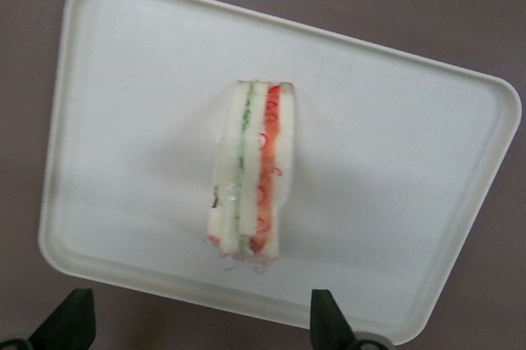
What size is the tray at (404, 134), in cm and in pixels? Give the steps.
True size ~ 38.6 cm
Opposite edges: (53, 114), (471, 224)
Size in the image = sqrt((471 - 53)**2 + (224 - 114)**2) = 432 px
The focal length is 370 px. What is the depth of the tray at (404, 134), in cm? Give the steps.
Depth = focal length * true size / size in the image = 370 * 38.6 / 432 = 33.1 cm
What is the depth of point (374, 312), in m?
0.36
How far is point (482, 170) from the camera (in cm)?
32.1
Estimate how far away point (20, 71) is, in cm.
30.8
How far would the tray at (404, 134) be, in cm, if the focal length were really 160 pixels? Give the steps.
Depth = focal length * true size / size in the image = 160 * 38.6 / 432 = 14.3 cm
